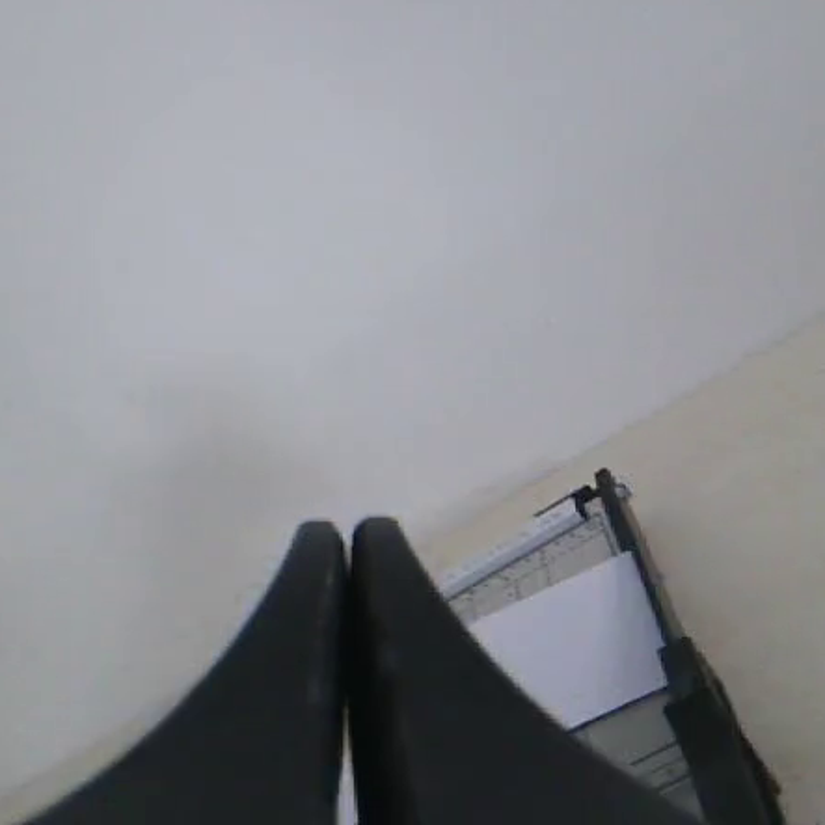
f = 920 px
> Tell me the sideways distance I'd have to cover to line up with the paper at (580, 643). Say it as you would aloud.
right by twelve centimetres
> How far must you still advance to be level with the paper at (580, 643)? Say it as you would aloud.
twenty-seven centimetres
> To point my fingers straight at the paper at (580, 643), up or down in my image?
down
